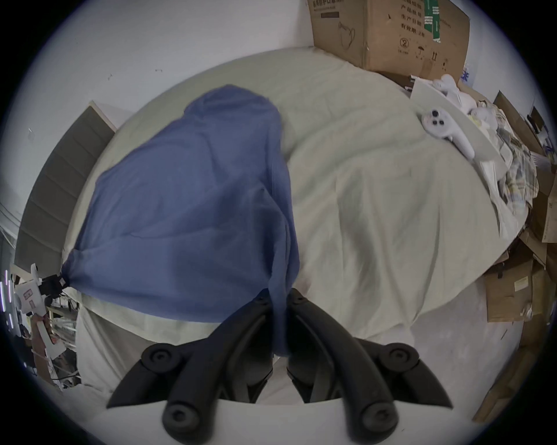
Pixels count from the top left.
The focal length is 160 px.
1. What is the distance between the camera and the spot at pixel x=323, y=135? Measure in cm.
20.4 cm
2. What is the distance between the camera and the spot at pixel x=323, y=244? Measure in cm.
14.7 cm
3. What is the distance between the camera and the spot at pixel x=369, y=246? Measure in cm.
13.7 cm
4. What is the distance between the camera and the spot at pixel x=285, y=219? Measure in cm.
15.9 cm
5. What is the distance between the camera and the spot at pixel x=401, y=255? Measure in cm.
12.8 cm
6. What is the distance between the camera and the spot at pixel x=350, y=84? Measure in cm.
26.9 cm
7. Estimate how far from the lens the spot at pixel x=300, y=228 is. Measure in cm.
15.7 cm
